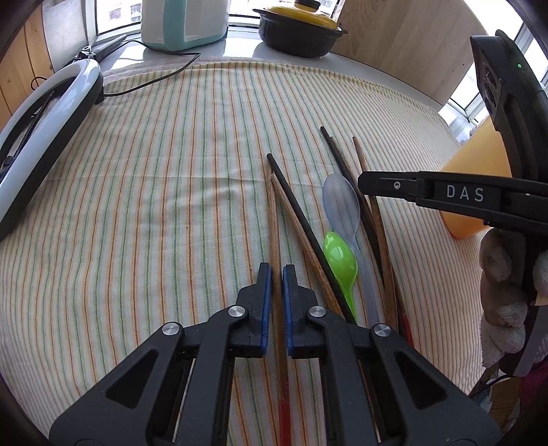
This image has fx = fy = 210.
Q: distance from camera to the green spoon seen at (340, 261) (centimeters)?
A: 13.4 centimeters.
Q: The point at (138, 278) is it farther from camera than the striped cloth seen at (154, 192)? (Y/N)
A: N.
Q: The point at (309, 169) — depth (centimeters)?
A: 17.0 centimeters.
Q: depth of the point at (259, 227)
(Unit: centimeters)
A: 13.7 centimeters.
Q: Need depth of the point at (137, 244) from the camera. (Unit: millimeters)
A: 111 millimeters.
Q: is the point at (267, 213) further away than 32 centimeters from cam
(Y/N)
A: N.
